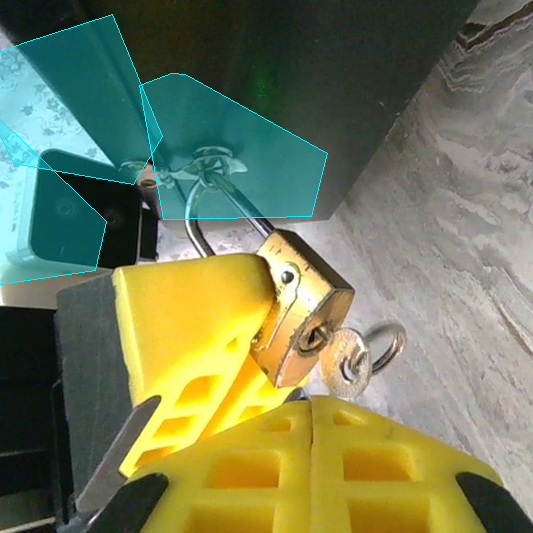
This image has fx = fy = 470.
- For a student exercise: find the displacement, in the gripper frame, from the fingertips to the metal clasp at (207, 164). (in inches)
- 1 inch left / 1 inch up / 3 inches forward
